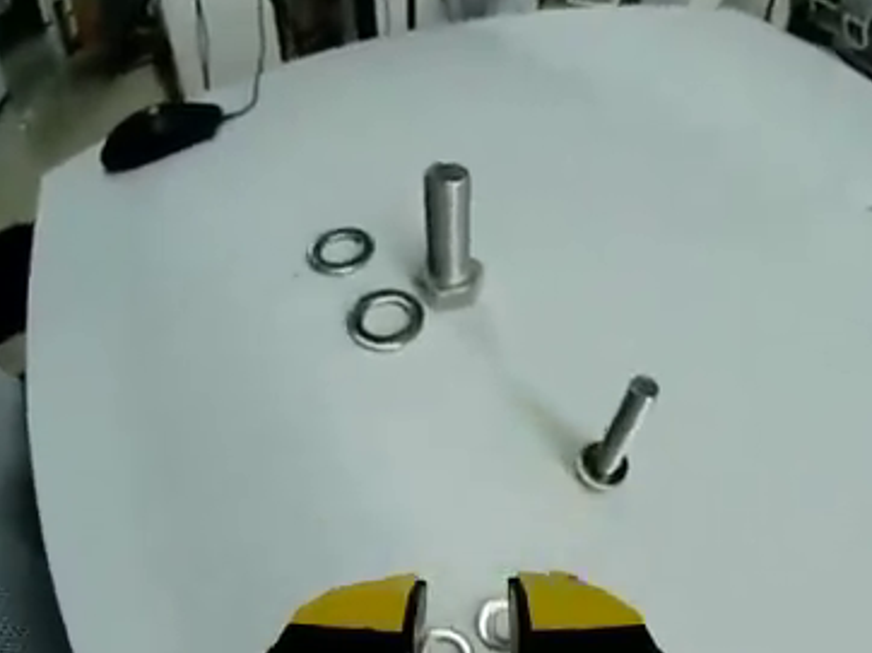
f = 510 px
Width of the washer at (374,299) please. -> Looks like 3.4 cm.
